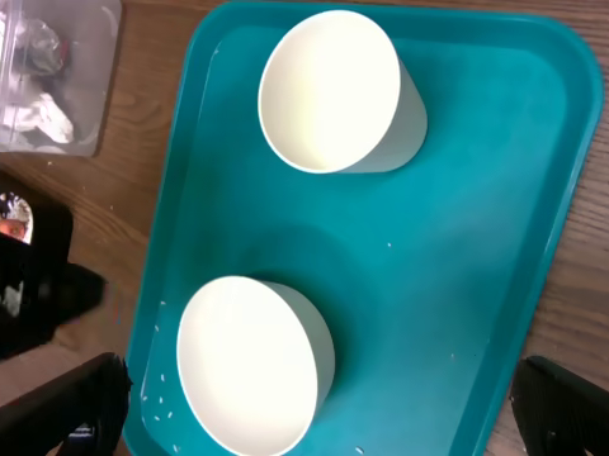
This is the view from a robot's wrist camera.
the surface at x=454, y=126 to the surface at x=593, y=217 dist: 8.9 cm
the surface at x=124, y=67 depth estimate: 41.8 cm
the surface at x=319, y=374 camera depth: 24.6 cm
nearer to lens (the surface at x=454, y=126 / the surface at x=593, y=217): The surface at x=593, y=217
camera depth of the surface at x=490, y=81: 23.2 cm
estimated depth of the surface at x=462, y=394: 24.3 cm
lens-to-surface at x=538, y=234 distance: 21.5 cm
